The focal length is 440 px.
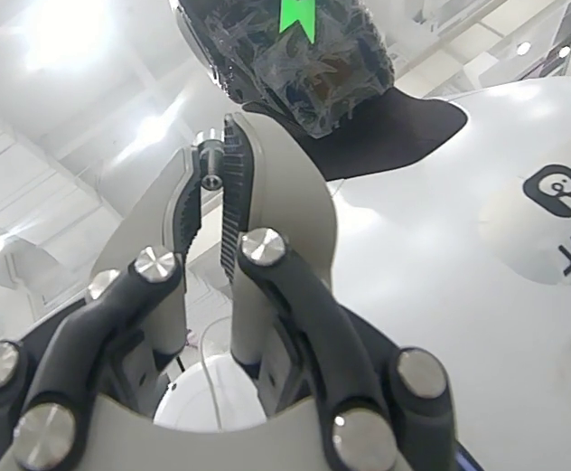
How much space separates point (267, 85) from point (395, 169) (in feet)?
0.402

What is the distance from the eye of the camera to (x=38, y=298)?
17.681 ft

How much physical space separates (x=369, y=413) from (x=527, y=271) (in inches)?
8.89

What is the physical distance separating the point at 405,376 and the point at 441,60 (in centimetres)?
622.0

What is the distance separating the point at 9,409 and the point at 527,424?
0.880 feet

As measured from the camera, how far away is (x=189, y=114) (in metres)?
4.616

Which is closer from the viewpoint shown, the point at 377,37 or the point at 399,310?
the point at 399,310

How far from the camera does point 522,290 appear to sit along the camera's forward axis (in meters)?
0.263

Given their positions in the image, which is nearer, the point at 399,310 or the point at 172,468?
the point at 172,468

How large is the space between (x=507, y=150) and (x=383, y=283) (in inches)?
4.55

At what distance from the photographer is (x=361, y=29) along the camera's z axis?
35.4 cm

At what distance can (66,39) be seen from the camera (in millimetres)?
3447

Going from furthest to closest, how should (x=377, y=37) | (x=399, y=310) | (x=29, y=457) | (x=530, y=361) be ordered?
(x=377, y=37)
(x=399, y=310)
(x=530, y=361)
(x=29, y=457)

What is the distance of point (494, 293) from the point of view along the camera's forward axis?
0.886 feet

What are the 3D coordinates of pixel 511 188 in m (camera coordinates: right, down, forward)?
(0.134, -0.030, 0.280)

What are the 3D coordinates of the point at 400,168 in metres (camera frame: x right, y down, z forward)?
(0.086, -0.050, 0.330)

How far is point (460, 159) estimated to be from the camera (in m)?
0.310

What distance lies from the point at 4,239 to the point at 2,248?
0.674ft

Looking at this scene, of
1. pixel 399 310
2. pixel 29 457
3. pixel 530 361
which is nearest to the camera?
pixel 29 457

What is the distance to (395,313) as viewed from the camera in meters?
0.301

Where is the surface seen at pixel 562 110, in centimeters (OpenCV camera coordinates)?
(18.7, -8.5, 31.4)

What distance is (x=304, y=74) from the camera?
356mm

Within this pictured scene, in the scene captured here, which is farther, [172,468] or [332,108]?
[332,108]
